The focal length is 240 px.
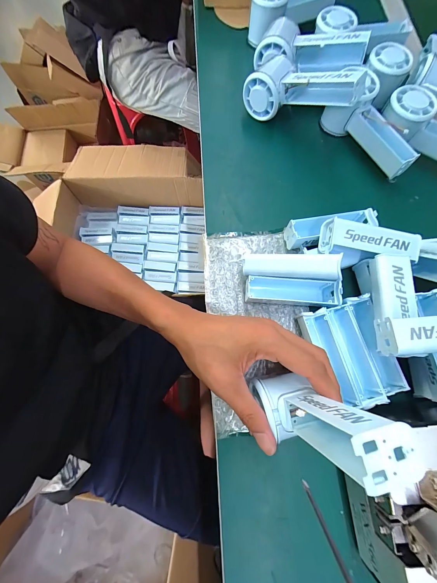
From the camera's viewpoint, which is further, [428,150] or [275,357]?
[428,150]

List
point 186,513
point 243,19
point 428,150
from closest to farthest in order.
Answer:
point 428,150, point 186,513, point 243,19

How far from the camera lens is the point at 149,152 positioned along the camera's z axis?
0.810 metres

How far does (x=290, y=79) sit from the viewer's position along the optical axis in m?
0.324

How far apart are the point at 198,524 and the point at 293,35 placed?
2.641 ft

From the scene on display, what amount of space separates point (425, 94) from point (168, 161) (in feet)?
2.268

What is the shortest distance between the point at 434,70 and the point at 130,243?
75.5 centimetres

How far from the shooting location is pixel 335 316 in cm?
28.1

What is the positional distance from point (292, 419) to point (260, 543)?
134mm

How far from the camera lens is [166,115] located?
73.4 centimetres

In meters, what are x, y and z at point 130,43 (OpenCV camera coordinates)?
(-0.228, -0.641, 0.633)

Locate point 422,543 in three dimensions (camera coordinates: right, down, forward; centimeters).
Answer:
(13.6, 16.8, 16.3)

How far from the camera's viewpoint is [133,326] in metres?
0.423

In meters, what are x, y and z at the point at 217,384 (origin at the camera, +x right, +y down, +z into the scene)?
(-0.001, 0.078, 0.206)

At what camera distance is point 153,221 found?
0.826 metres

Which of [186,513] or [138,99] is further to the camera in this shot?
[138,99]

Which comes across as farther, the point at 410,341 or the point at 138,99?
the point at 138,99

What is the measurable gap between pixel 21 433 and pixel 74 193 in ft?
2.502

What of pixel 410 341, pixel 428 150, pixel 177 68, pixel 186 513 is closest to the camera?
pixel 410 341

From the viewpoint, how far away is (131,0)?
1.844 feet

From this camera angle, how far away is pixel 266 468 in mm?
246

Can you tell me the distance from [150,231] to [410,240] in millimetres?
713

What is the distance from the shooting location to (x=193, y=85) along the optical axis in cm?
67.0
